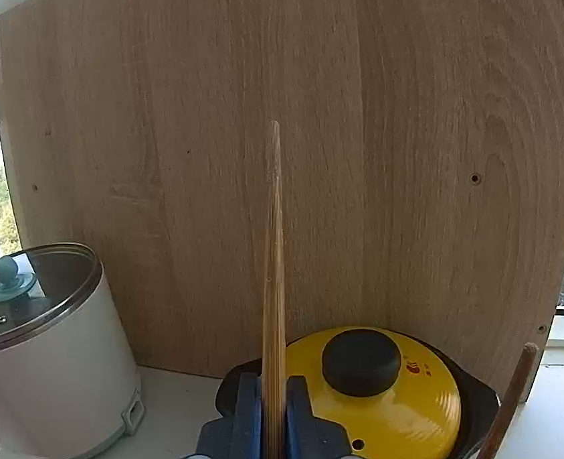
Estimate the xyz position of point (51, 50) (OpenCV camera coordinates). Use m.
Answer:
(-0.218, -0.180, 0.327)

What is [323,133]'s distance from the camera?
0.982 feet

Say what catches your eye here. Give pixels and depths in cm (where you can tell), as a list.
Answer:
- wooden board (295, 133): 30.4 cm
- bamboo chopstick (275, 280)

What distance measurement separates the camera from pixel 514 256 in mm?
289

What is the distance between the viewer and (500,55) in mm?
247

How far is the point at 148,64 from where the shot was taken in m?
0.312

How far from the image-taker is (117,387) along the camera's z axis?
0.317 metres

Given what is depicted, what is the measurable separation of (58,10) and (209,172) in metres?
0.226

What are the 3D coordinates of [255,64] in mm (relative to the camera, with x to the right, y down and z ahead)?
(-19, -125, 294)

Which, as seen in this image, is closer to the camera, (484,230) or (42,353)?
(42,353)

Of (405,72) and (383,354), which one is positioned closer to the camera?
(383,354)

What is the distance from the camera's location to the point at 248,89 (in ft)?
0.988

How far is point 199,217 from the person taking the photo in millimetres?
346

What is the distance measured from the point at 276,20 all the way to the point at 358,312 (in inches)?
9.54

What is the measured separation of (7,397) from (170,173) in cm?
22.6

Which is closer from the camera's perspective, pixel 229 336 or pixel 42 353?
pixel 42 353

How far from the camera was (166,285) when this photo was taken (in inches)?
14.87

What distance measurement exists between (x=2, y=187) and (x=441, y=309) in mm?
631
